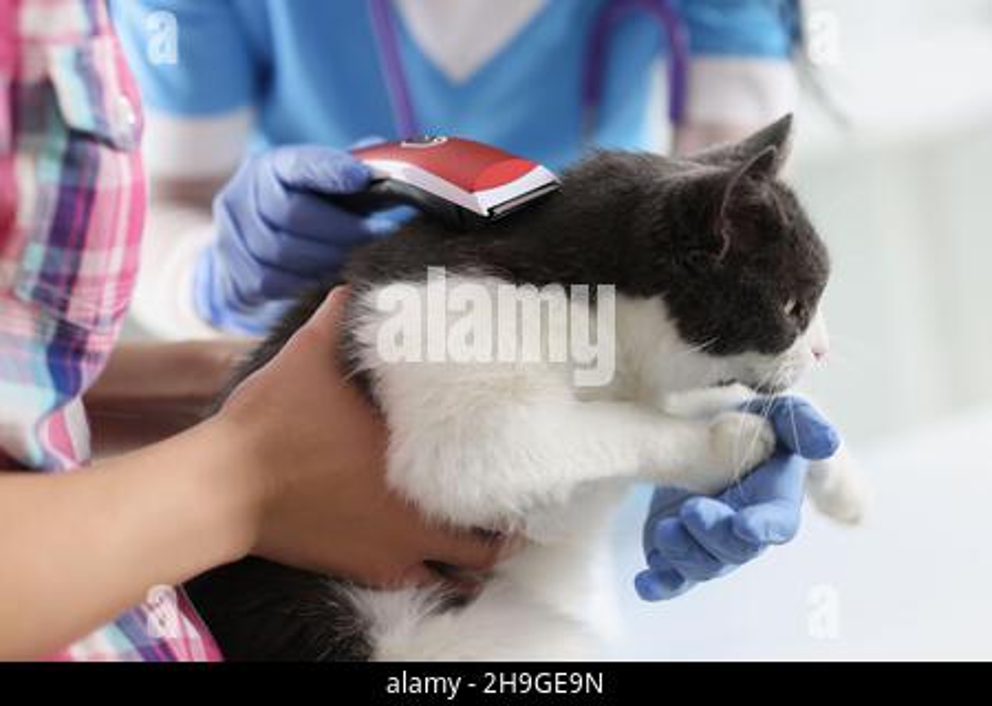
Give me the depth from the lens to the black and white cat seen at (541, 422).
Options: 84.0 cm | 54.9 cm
84.0 cm
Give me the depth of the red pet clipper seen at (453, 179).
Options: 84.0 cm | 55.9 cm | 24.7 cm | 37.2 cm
84.0 cm
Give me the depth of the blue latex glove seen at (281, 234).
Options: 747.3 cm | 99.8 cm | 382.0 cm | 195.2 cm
99.8 cm
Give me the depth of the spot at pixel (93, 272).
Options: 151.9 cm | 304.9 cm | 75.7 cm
75.7 cm
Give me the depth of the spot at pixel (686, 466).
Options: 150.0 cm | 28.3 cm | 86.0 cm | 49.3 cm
86.0 cm
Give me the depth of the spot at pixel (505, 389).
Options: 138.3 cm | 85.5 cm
85.5 cm
